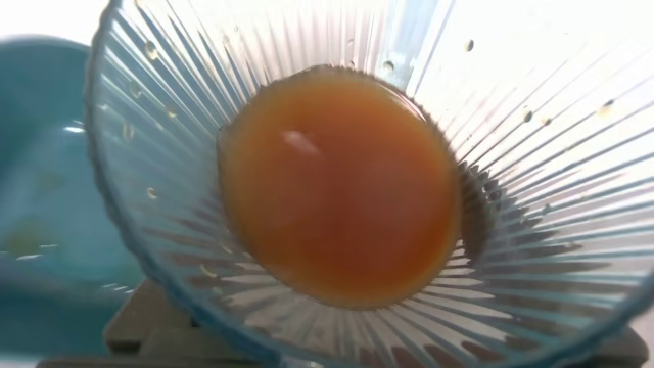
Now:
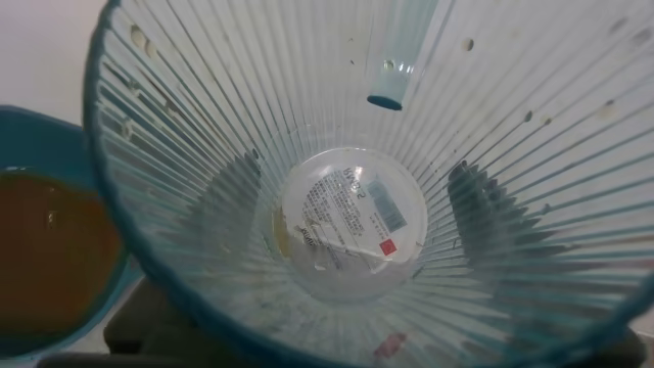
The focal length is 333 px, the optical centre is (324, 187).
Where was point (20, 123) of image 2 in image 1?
[82, 58]
